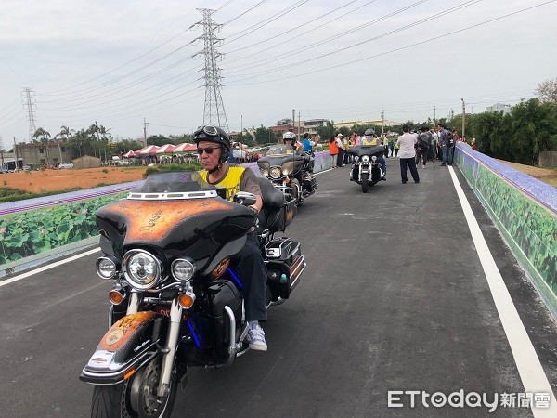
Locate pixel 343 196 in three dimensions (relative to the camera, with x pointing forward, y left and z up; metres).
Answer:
(13.49, -1.84, 0.36)

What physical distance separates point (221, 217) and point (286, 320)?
2.14 metres

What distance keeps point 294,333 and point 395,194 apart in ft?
31.1

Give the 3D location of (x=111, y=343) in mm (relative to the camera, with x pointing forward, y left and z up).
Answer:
(2660, 935, -752)

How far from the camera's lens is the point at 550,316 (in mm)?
4566

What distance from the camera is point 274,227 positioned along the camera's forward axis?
467 centimetres

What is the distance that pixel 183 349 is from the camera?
124 inches

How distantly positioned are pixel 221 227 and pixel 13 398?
2109 mm

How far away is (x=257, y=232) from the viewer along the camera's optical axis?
4.24 meters

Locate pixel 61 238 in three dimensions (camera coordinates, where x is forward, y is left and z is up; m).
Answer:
(7.69, 3.52, -0.47)

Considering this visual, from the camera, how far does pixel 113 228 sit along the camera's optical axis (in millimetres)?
3119

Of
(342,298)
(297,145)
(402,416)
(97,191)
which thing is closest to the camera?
(402,416)

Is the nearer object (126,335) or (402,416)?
(126,335)

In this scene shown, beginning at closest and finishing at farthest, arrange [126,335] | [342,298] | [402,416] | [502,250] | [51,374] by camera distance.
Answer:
1. [126,335]
2. [402,416]
3. [51,374]
4. [342,298]
5. [502,250]

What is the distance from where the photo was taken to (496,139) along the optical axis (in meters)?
47.0

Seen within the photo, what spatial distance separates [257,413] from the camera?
323 cm

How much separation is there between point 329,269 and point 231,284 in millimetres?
3247

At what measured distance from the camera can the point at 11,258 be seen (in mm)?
6734

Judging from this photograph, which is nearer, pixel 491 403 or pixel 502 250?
pixel 491 403

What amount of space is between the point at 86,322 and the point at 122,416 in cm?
251

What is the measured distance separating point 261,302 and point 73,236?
546 centimetres

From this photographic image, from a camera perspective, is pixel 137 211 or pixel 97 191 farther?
pixel 97 191

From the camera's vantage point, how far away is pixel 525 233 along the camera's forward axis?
20.1ft
